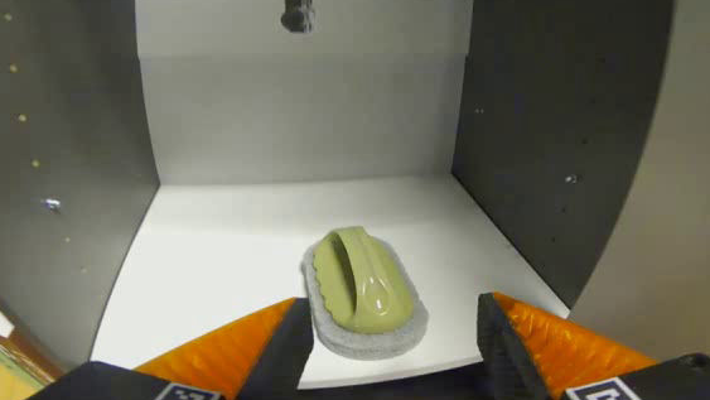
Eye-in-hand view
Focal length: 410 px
**Question:** is the camera less than 20 centimetres away from the cabinet shelf at (192, 280)
A: Yes
B: No
**Answer:** B

**Question:** From the camera, how far is the green scrub brush at (365, 292)?
A: 26.3 centimetres
B: 14.8 centimetres
C: 46.6 centimetres
**Answer:** A

**Question:** I need to know: is point (143, 51) over 20 centimetres from the camera?
A: No
B: Yes
**Answer:** B

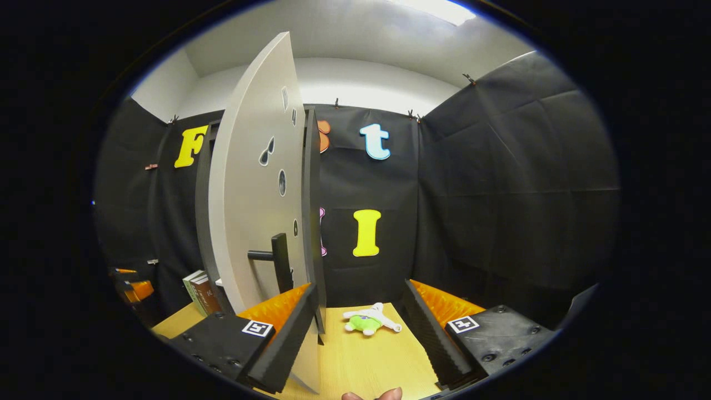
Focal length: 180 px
**Question:** is the camera less than 200 centimetres away from point (465, 296)
A: Yes
B: No
**Answer:** A

**Question:** From the camera, how far is point (486, 223)?
A: 59.6 centimetres
B: 126.5 centimetres
C: 28.1 centimetres
D: 13.3 centimetres
**Answer:** A

**Question:** I need to know: is point (370, 163) over 210 centimetres from the camera?
A: No
B: Yes
**Answer:** A

